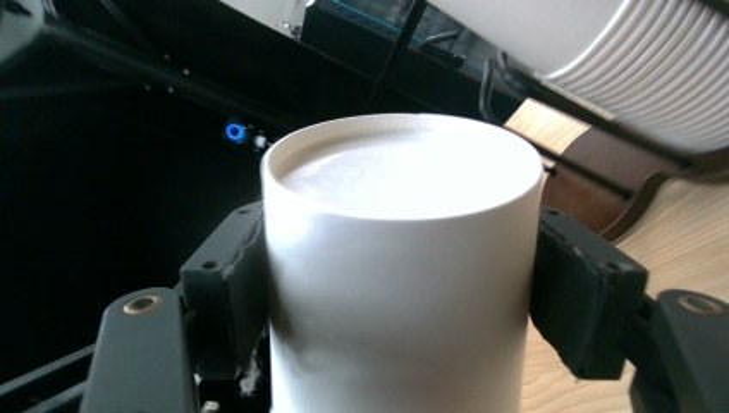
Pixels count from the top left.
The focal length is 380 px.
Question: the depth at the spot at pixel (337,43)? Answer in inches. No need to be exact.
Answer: Roughly 53 in

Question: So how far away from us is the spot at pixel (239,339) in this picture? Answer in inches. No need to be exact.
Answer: Roughly 3 in

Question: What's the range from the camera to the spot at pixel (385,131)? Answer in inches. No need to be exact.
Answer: Roughly 4 in

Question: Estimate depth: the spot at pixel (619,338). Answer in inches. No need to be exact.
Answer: Roughly 3 in

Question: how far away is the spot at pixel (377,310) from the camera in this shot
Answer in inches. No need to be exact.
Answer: Roughly 3 in

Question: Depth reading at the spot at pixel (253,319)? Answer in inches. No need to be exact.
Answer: Roughly 3 in

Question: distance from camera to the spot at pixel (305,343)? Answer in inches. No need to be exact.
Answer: Roughly 3 in

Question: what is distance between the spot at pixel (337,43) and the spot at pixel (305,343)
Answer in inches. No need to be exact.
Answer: Roughly 55 in

